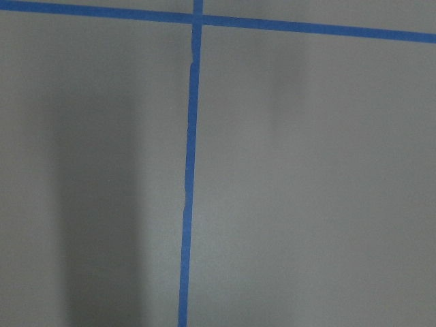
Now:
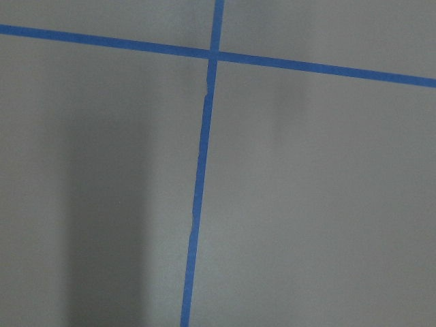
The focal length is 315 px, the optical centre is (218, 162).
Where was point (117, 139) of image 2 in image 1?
[101, 115]
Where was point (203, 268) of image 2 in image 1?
[199, 242]
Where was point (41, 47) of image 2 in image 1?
[13, 20]
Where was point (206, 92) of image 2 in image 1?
[191, 60]
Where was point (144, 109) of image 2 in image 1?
[127, 81]
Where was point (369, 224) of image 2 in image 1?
[368, 191]
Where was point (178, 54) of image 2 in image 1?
[159, 20]
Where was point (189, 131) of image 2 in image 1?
[176, 103]
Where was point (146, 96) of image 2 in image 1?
[128, 67]
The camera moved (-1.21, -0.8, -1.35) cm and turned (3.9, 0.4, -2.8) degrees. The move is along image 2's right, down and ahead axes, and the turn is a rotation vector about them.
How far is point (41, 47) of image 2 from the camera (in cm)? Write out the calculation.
Match in image 1: (13, 20)
Lens distortion: small
With the camera's turn undone = (13, 20) rotated by (-3.9, -0.4, 2.8) degrees = (22, 35)
Shift in x = 22 − 41 = -19 px
Pixels from centre = 22 − 218 = -196 px
Depth = (focal length × move right − pixels from centre × move ahead) / shift = (315 × (-1.21) − (-196) × (-1.35)) / (-19) = (-381.15 − 264.6) / (-19) = -645.75 / (-19) = 34.0 cm
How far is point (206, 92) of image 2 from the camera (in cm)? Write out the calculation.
Match in image 1: (191, 60)
Lens distortion: small
With the camera's turn undone = (191, 60) rotated by (-3.9, -0.4, 2.8) degrees = (194, 82)
Shift in x = 194 − 206 = -12 px
Pixels from centre = 194 − 218 = -24 px
Depth = (focal length × move right − pixels from centre × move ahead) / shift = (315 × (-1.21) − (-24) × (-1.35)) / (-12) = (-381.15 − 32.4) / (-12) = -413.55 / (-12) = 34.5 cm
